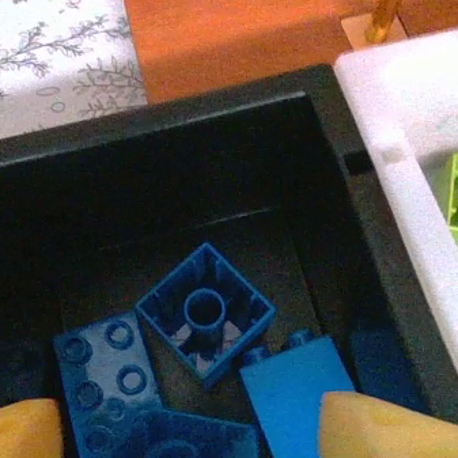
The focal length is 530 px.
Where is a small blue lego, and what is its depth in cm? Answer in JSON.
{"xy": [204, 309], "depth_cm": 18.2}
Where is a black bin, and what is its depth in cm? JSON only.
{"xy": [68, 218], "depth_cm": 18.1}
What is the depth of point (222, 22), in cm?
24.0
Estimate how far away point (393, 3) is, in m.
0.210
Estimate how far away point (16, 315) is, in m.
0.159
